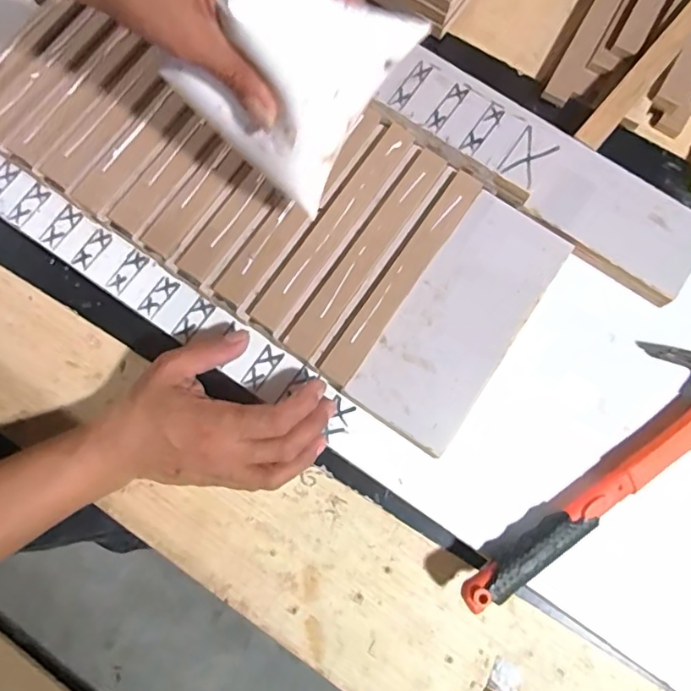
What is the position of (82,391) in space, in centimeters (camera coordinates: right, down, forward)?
(-19.6, 3.4, 39.2)

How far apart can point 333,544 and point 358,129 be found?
0.31m

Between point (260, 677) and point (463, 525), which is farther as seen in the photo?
point (260, 677)

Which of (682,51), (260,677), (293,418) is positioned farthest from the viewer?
(260,677)

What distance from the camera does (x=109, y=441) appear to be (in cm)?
33.2

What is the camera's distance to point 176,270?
0.38 meters

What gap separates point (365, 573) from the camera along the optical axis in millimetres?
375

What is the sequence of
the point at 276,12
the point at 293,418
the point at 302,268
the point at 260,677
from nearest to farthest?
1. the point at 276,12
2. the point at 293,418
3. the point at 302,268
4. the point at 260,677

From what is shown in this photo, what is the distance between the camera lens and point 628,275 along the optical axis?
0.41 metres

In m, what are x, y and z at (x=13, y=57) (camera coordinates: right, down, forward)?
(-0.251, -0.218, 0.401)

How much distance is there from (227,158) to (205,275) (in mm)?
90

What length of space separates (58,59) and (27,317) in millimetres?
198

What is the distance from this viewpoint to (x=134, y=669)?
3.414 ft

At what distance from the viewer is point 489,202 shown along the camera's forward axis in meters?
0.41

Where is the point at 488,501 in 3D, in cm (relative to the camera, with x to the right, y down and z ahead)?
(9.9, 10.9, 37.6)

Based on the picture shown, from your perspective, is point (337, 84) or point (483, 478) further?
point (483, 478)

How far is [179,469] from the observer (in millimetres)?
350

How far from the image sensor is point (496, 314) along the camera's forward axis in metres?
0.38

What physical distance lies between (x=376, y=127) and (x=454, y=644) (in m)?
0.38

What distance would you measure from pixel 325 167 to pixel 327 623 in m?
0.30

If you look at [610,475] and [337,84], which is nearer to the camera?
[337,84]

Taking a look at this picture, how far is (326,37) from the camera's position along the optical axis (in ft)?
0.83

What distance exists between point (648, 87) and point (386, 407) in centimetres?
34.4
